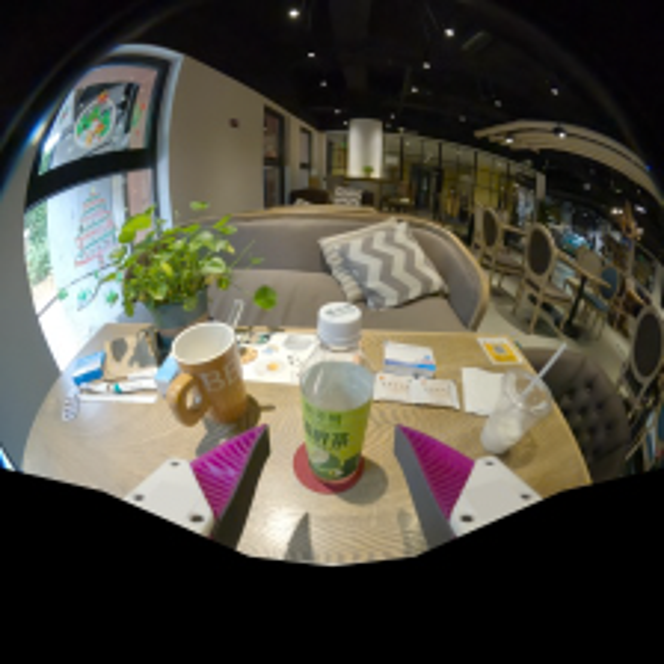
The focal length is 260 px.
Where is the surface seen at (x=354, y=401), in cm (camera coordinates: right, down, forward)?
(1.6, 5.4, 19.2)

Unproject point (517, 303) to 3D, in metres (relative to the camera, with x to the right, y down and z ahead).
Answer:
(1.955, -0.284, 2.234)

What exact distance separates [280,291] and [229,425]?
924mm

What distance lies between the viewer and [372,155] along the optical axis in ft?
13.38

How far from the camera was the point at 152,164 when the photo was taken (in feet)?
3.73

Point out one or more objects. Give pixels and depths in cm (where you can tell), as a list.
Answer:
- brown mug (208,372): 27.6 cm
- water bottle (336,398)
- table (90,446)
- red coaster (333,487): 26.9 cm
- green plant (164,268): 35.5 cm
- clear glass (511,410)

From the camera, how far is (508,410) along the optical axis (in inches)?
10.23

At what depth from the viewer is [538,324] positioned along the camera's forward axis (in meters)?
2.09

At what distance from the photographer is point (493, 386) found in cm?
40.9

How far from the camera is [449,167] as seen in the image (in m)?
4.79

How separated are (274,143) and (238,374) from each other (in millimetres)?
4248

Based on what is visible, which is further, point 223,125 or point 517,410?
point 223,125

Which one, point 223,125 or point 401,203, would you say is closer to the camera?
point 223,125

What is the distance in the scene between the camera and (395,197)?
4.75 m

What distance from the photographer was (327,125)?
4354mm

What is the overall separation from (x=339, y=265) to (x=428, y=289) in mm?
442

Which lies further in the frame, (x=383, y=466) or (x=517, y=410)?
(x=383, y=466)

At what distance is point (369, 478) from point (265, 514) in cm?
13.4
